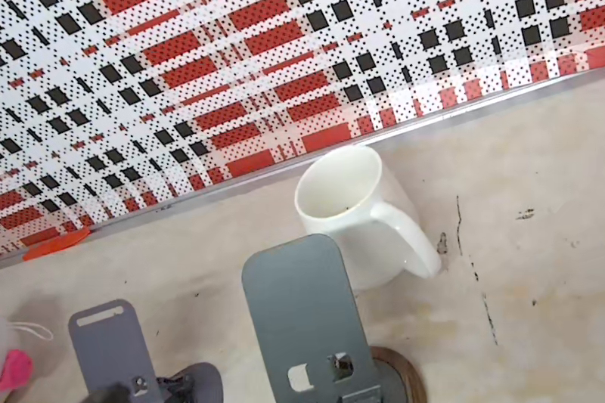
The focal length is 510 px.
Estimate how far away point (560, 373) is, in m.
0.334
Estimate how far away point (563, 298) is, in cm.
37.0
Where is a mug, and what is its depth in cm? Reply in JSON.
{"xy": [392, 247], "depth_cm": 41.4}
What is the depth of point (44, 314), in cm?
59.8
